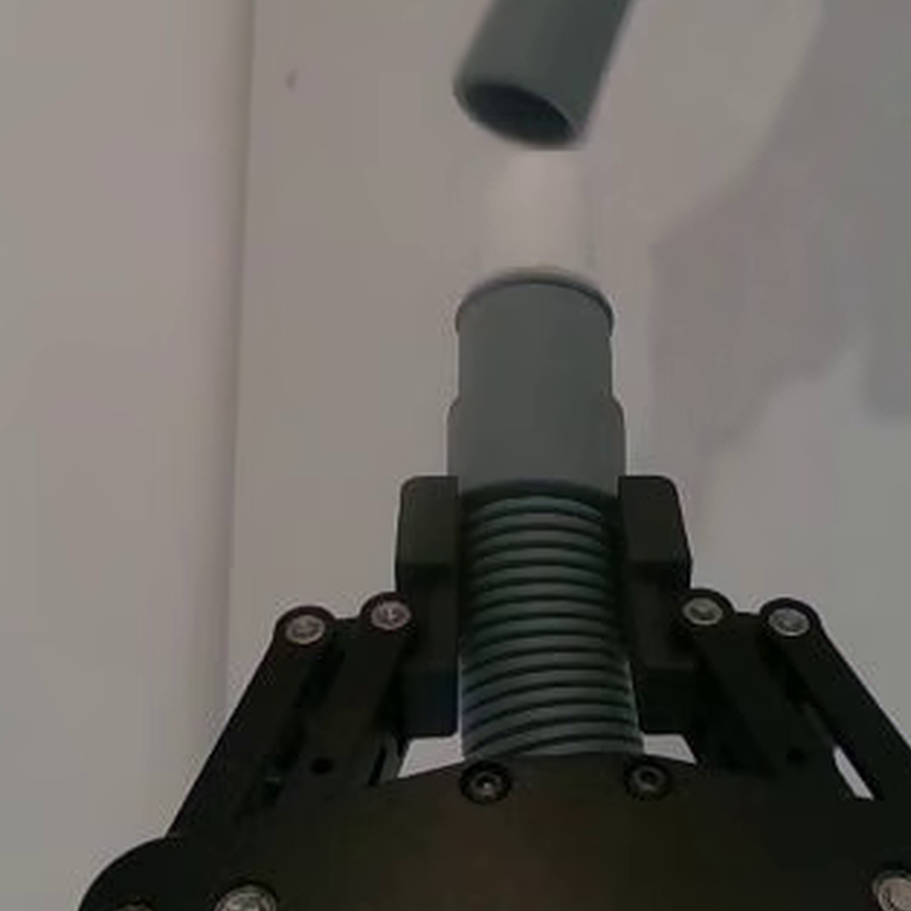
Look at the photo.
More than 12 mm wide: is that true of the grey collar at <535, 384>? yes
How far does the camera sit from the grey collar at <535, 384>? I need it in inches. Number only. 6.7
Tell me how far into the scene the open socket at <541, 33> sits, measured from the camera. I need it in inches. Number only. 7.9
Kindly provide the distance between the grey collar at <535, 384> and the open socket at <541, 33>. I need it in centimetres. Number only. 6.9
